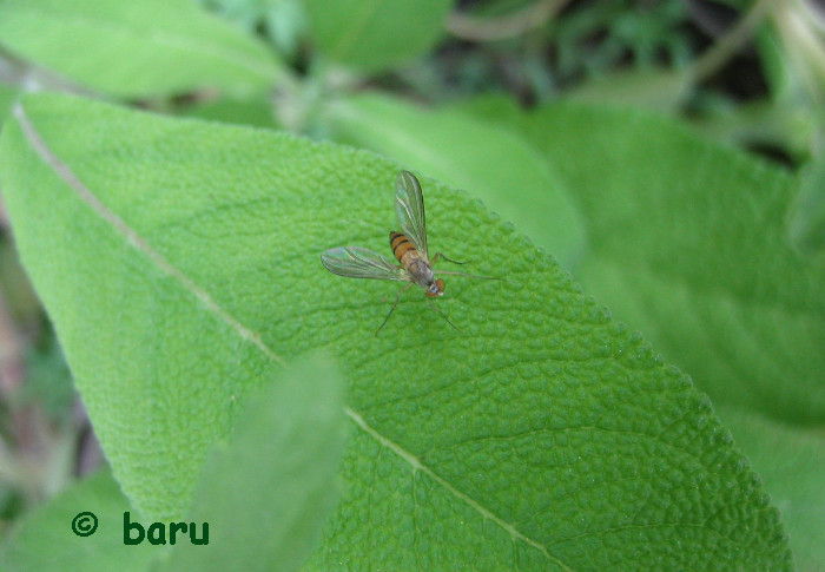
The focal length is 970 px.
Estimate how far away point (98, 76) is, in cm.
9.7
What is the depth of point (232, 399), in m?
0.07
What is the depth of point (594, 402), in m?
0.07
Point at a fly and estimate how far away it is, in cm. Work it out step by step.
Location: (401, 249)
Opposite edges: (377, 334), (422, 195)
Span in the image = sqrt((422 - 377)**2 + (334 - 195)**2) = 146 px
Actual span ~ 1.1 cm
Distance = focal length * actual span / span in the image = 970 * 1.1 / 146 = 7.3 cm
